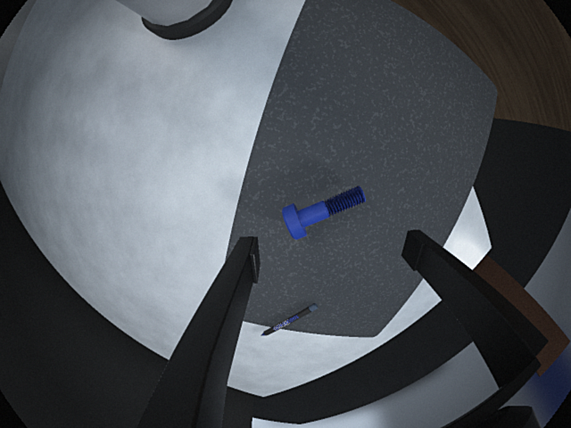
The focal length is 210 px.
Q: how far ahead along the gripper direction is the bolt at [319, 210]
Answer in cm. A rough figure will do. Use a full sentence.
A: Only counting the approach direction, the bolt at [319, 210] is forward of the fingertip plane by 4 cm.
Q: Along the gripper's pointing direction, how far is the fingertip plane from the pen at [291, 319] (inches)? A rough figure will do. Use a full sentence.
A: The along-axis distance from the fingertips to the pen at [291, 319] works out to 2 in.
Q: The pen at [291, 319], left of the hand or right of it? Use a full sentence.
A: The pen at [291, 319] lies to the gripper's left.
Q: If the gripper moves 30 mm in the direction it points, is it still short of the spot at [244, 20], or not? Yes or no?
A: yes
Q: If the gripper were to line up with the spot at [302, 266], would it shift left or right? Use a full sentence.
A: With respect to the fingers, the spot at [302, 266] is located on the left.
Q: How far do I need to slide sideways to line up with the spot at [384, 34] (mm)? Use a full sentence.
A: Laterally, the spot at [384, 34] lies away from the gripper tips by 58 mm right.
